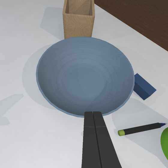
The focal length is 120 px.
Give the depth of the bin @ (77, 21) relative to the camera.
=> roughly 26.7 cm
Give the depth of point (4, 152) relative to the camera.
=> roughly 18.8 cm
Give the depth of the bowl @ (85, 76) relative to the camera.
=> roughly 27.0 cm
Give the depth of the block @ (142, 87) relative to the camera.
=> roughly 24.3 cm
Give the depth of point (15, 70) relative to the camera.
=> roughly 26.7 cm
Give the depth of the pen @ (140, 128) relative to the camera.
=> roughly 21.5 cm
